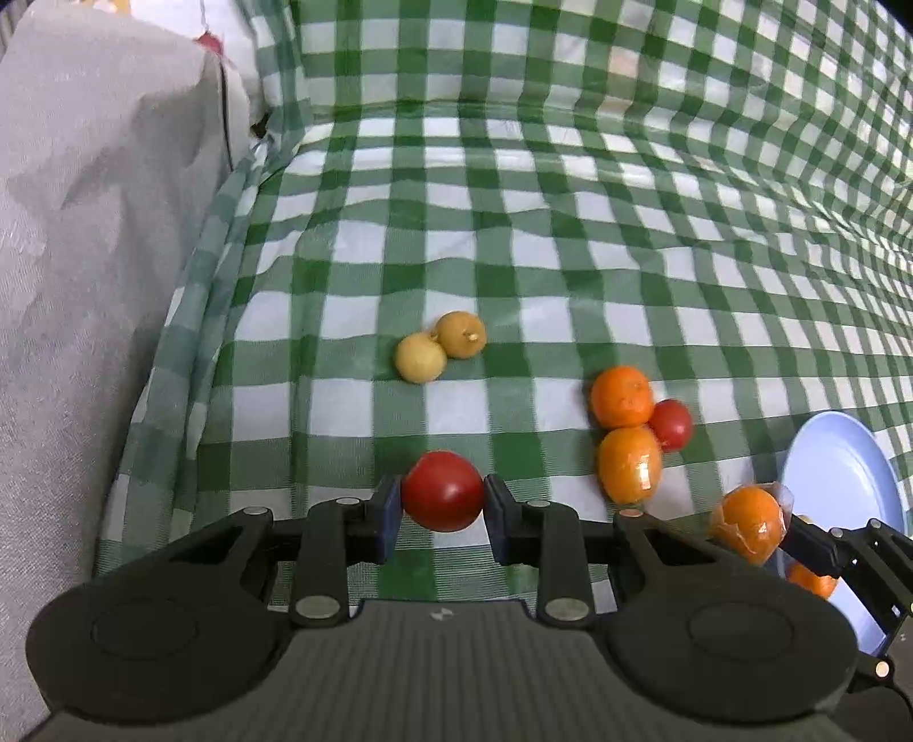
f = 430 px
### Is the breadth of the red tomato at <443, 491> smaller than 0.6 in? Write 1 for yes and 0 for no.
0

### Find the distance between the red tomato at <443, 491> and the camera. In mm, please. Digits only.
139

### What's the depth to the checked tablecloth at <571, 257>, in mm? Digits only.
283

